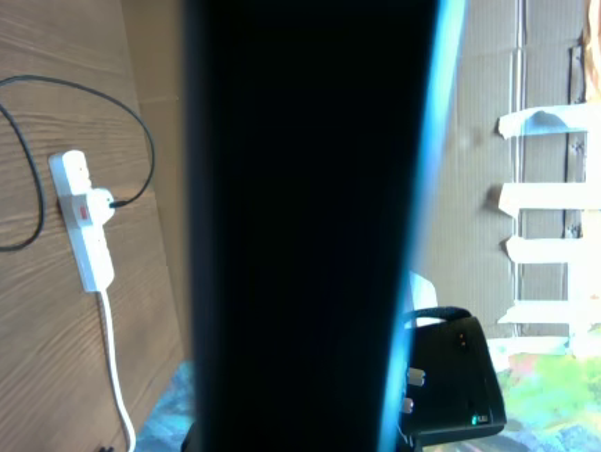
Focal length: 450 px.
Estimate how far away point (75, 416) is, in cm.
61.3
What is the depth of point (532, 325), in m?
0.93
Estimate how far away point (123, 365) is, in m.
0.76
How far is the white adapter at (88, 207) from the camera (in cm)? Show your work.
Real size ≈ 20.4 cm
Edges: (72, 150), (109, 283)
Size in pixels = sqrt((109 - 72)^2 + (283 - 150)^2) = 138 px
Depth = focal length * real size / size in pixels = 450 * 20.4 / 138 = 66.5 cm
